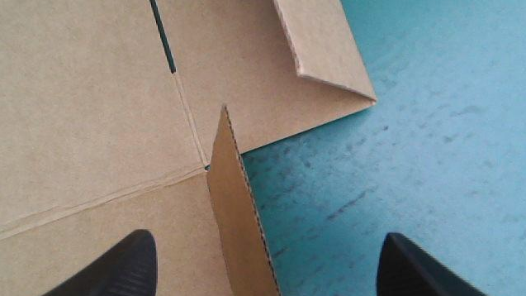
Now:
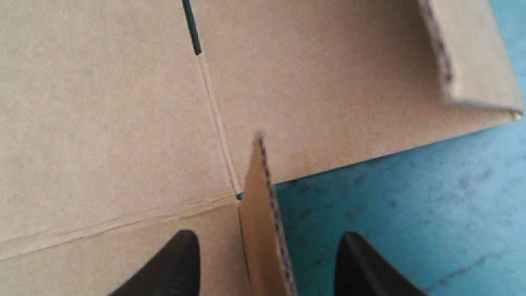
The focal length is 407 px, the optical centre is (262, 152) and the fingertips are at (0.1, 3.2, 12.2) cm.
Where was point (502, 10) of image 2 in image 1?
[366, 35]
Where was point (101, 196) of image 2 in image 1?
[102, 176]
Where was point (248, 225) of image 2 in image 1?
[216, 183]
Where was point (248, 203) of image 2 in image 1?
[215, 165]
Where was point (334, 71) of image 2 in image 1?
[266, 80]
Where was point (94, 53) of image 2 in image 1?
[94, 74]
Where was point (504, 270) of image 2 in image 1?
[376, 199]
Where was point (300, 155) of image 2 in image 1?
[247, 136]
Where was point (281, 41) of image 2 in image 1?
[231, 63]
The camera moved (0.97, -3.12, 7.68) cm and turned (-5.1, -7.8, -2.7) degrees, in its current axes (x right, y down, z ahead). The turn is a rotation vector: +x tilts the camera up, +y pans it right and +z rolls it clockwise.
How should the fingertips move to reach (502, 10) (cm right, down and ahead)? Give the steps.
In image 1: (366, 35)
Lens distortion: small
Corrected for the turn = (366, 35) rotated by (5.1, 7.8, 2.7) degrees = (439, -5)
Parallax in x = 439 − 502 = -63 px
Pixels from centre = 439 − 262 = 177 px
Depth = (focal length × move right − pixels from centre × move ahead) ÷ parallax = (407 × 0.97 − 177 × 7.68) ÷ (-63) = (394.79 − 1359.36) ÷ (-63) = -964.57 ÷ (-63) = 15.3 cm
Right of the camera = (x − centre x) × depth ÷ focal length = (502 − 262) × 15.3 ÷ 407 = 9.0 cm
Down from the camera = (y − centre y) × depth ÷ focal length = (10 − 152) × 15.3 ÷ 407 = -5.3 cm
From the fingertips = (right, down, depth) − fingertips = (9.0, -5.3, 15.3) − (0.1, 3.2, 12.2) = (8.9, -8.5, 3.1) cm
Between the fingers? no
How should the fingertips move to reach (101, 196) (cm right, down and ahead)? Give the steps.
In image 1: (102, 176)
Lens distortion: small
Corrected for the turn = (102, 176) rotated by (5.1, 7.8, 2.7) degrees = (163, 133)
Parallax in y = 133 − 196 = -63 px
Pixels from centre = 133 − 152 = -19 px
Depth = (focal length × move down − pixels from centre × move ahead) ÷ parallax = (407 × (-3.12) − (-19) × 7.68) ÷ (-63) = (-1269.84 − (-145.92)) ÷ (-63) = -1123.92 ÷ (-63) = 17.8 cm
Right of the camera = (x − centre x) × depth ÷ focal length = (101 − 262) × 17.8 ÷ 407 = -7.0 cm
Down from the camera = (y − centre y) × depth ÷ focal length = (196 − 152) × 17.8 ÷ 407 = 1.9 cm
From the fingertips = (right, down, depth) − fingertips = (-7.0, 1.9, 17.8) − (0.1, 3.2, 12.2) = (-7.1, -1.3, 5.6) cm
Between the fingers? no
